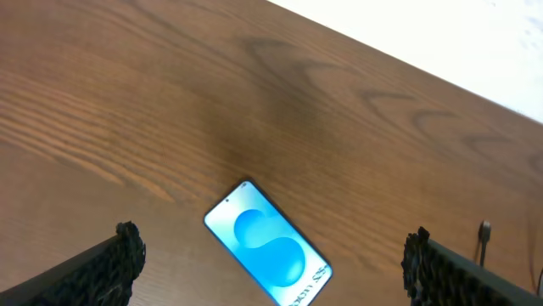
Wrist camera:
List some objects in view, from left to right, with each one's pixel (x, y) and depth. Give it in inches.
1. light blue smartphone: [283, 263]; 12.8 in
2. thin black cable: [484, 230]; 16.4 in

